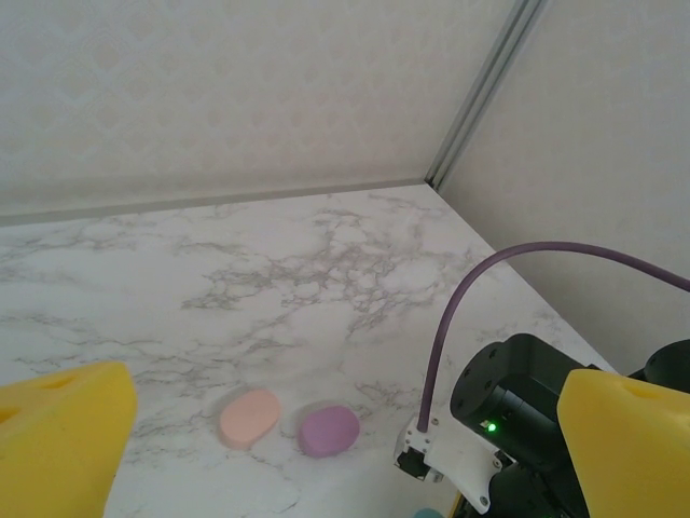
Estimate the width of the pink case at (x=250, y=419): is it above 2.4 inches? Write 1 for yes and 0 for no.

0

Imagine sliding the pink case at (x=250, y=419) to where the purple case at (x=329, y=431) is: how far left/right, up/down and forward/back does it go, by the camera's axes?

2.8 inches right; 0.7 inches down; 0.7 inches forward

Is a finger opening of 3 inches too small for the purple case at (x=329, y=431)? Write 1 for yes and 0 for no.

0

